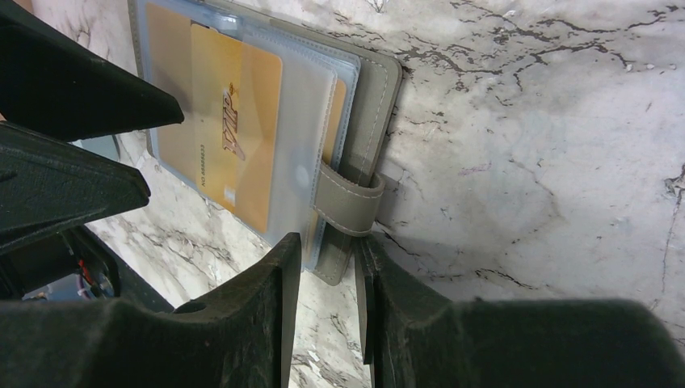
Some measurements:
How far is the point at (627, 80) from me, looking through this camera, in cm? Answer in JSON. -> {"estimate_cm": 8.4}
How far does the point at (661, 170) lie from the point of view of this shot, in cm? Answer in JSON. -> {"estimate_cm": 8.7}
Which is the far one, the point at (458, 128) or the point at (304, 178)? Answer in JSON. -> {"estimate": "point at (304, 178)"}
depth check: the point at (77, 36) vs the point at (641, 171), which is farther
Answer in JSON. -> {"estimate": "point at (77, 36)"}
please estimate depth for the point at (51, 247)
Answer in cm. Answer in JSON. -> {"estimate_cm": 39.6}
